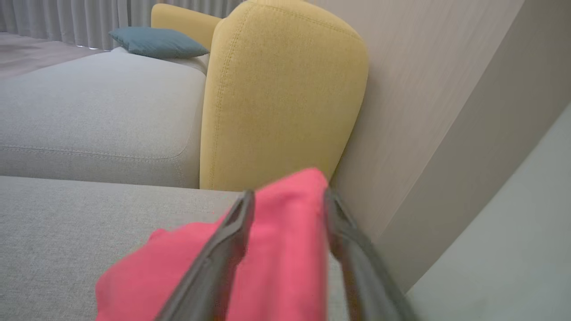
The Euclidean distance from point [134, 240] to the beige wall at [423, 112] measures 43.9 cm.
From the viewpoint of this photo, point [461, 21] is 29.7 cm away.
The range from the camera to point [309, 78] is 38.5 cm.
For the beige wall at [423, 112] versus point [489, 189], the deeper object is point [489, 189].
The distance from the camera to point [458, 100] is 30.0 cm.
Along the camera's viewing axis, point [134, 240] is 23.9 cm out.
The range from the camera to point [330, 163] is 50.4 cm.
From where the picture was taken, point [378, 191] is about 42.5 cm away.
